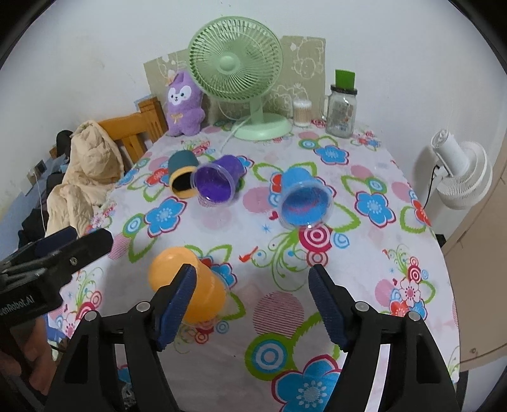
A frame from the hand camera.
Not the length, the width: how wide is the purple cup at (x=215, y=179)?
a: 8.9 cm
b: 18.2 cm
a: 8.9 cm

Which one is deeper in the image, the orange cup at (x=206, y=304) or the purple cup at (x=215, y=179)?
a: the purple cup
b: the orange cup
a: the purple cup

Find the real distance, not the image one, between the green lid at (x=344, y=78) and the orange cup at (x=206, y=304).
a: 53.7 cm
b: 99.8 cm
a: 53.7 cm

The green lid at (x=344, y=78) or the green desk fan at (x=234, y=54): which one is nearer the camera?
a: the green lid
b: the green desk fan
b: the green desk fan

